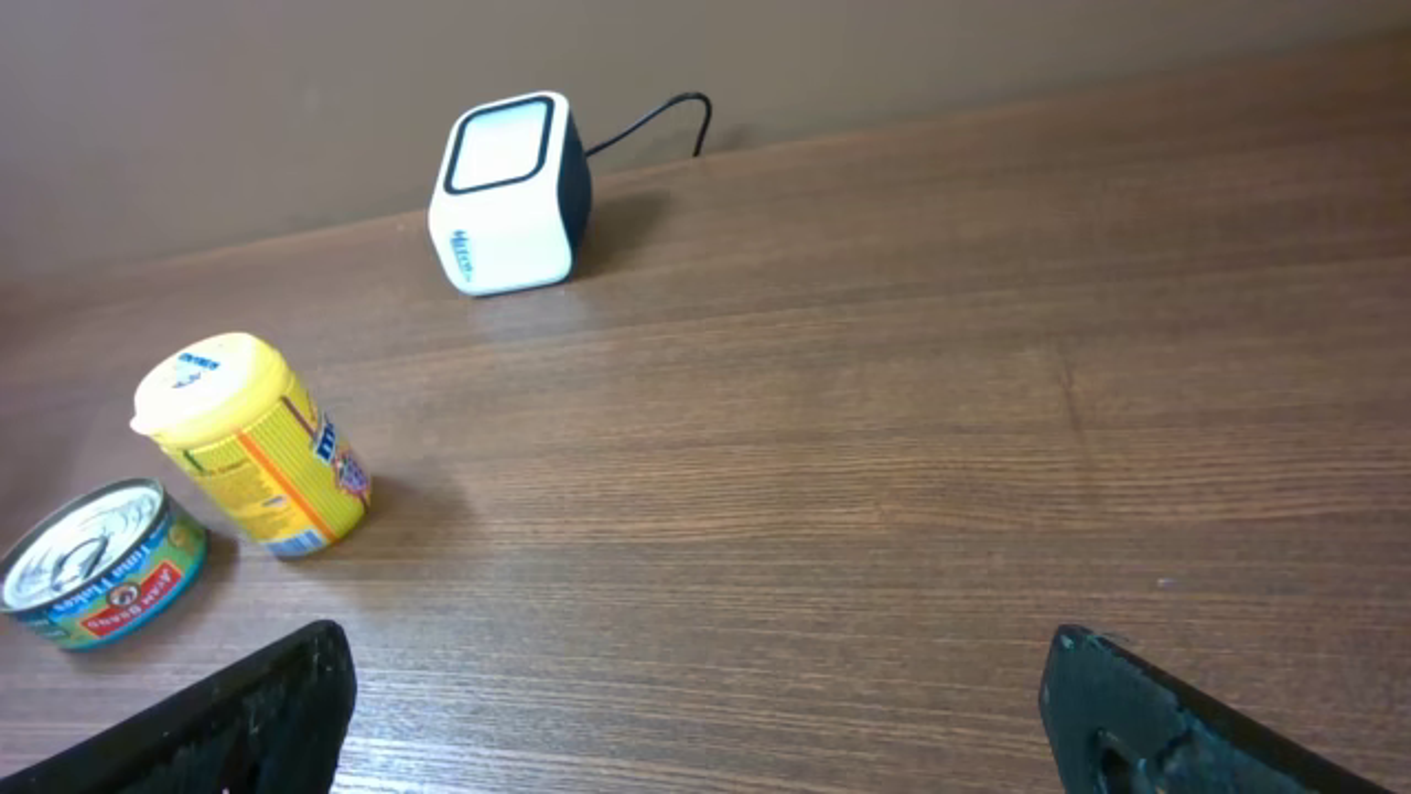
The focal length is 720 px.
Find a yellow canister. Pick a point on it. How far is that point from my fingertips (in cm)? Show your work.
Where the fingertips would meet: pixel (697, 657), depth: about 9.5 cm
Yellow canister: pixel (232, 417), depth: about 27.6 cm
Forward = object depth - fingertip depth = 27.6 - 9.5 = 18.1 cm
Right of the fingertips: about -18.1 cm
Down from the fingertips: about -2.6 cm
Distance = sqrt(forward^2 + right^2 + down^2) = sqrt(18.1^2 + (-18.1)^2 + (-2.6)^2) = 25.7 cm
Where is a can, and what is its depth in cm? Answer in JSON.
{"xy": [100, 565], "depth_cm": 30.4}
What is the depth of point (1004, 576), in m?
0.24
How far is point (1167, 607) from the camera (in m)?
0.21
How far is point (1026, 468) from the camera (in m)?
0.27
